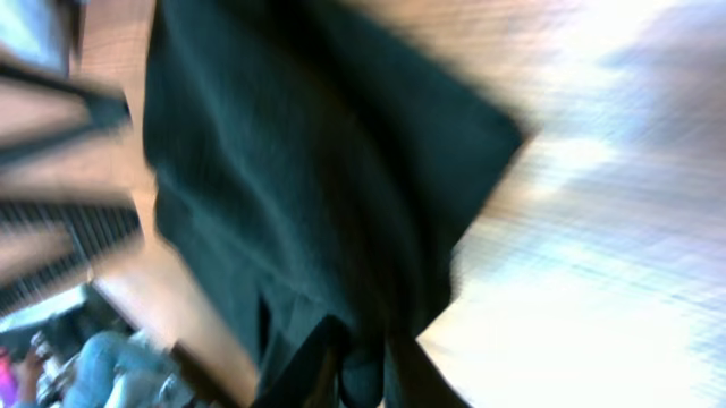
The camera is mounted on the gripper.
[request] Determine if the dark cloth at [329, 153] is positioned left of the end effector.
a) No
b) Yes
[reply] b)
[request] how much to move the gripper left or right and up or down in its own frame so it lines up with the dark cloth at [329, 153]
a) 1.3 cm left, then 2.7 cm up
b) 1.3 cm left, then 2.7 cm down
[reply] a)
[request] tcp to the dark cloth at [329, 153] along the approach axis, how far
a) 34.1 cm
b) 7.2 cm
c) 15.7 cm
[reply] b)
